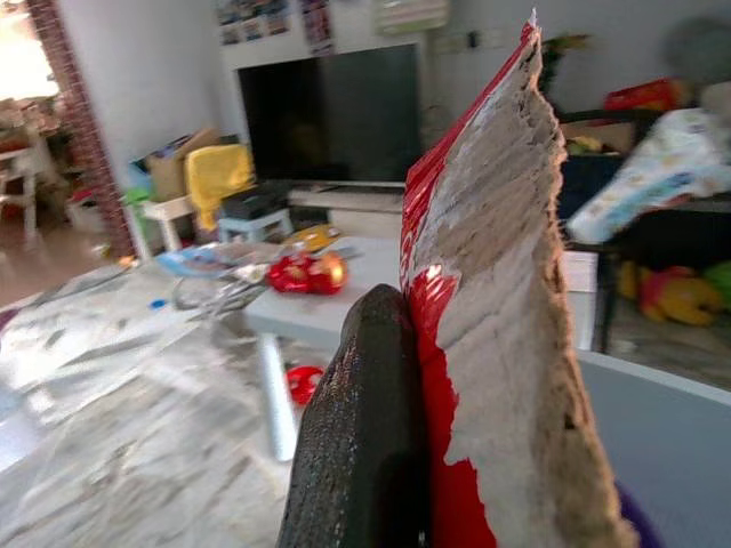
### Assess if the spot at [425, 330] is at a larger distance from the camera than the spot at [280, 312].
no

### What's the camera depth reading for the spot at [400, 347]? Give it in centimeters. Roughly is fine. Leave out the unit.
7

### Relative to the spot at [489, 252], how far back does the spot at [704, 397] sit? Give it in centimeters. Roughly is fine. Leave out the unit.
37

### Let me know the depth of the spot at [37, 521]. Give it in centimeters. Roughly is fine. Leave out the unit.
117

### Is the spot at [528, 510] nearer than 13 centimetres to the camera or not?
yes

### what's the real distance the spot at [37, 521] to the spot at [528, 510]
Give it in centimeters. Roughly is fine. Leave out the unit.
151

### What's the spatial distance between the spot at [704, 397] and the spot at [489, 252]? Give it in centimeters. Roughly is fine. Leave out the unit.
49

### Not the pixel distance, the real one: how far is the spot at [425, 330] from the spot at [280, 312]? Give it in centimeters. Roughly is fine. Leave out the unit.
101

